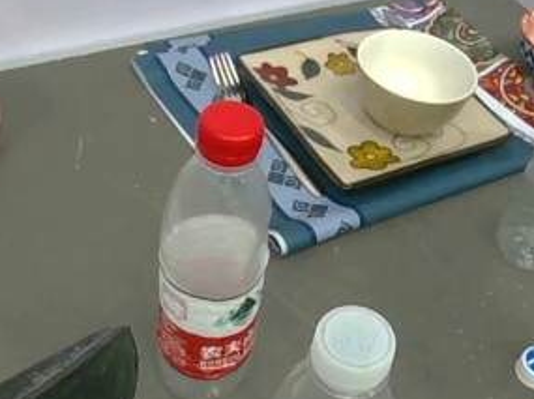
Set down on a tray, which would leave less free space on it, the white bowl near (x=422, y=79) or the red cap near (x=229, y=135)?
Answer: the white bowl
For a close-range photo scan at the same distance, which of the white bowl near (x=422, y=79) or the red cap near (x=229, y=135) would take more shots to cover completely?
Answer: the white bowl
